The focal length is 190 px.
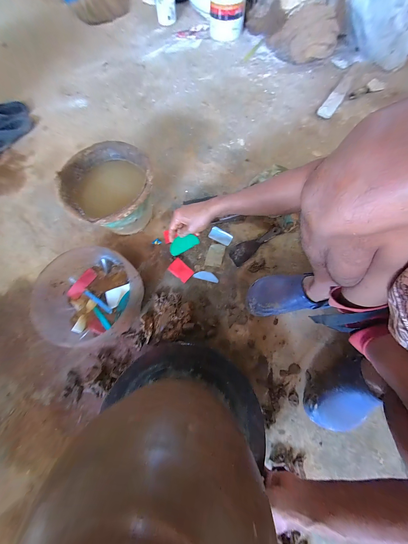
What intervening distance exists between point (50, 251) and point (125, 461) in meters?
0.653

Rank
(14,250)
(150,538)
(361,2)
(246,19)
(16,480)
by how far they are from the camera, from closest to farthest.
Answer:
(150,538) → (16,480) → (14,250) → (361,2) → (246,19)

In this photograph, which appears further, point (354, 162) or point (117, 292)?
point (117, 292)

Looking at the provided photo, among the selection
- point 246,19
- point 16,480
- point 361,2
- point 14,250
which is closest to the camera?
point 16,480

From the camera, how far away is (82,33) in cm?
111.1

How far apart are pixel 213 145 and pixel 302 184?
541mm

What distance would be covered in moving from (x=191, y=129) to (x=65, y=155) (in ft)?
1.669

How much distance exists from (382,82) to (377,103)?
161 millimetres

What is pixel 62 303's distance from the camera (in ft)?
1.689

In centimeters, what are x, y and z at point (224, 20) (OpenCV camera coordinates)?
(9.6, -120.3, 88.4)

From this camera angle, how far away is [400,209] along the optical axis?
13.2cm

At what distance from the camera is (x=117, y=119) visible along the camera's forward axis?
0.799 metres

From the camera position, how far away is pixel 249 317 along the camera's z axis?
0.536 m

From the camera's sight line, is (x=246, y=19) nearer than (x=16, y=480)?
No

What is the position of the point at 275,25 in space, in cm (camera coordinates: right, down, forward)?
(34.2, -117.8, 88.3)

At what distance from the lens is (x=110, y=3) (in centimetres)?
101.9

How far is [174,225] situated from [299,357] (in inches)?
19.10

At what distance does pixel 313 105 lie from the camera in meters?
0.790

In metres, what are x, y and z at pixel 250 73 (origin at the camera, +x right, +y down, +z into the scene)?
(0.214, -0.912, 0.851)

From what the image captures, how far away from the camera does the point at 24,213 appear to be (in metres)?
0.668

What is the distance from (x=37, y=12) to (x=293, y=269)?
6.848ft

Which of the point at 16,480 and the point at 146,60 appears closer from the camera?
the point at 16,480

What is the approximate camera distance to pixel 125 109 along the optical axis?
0.815m
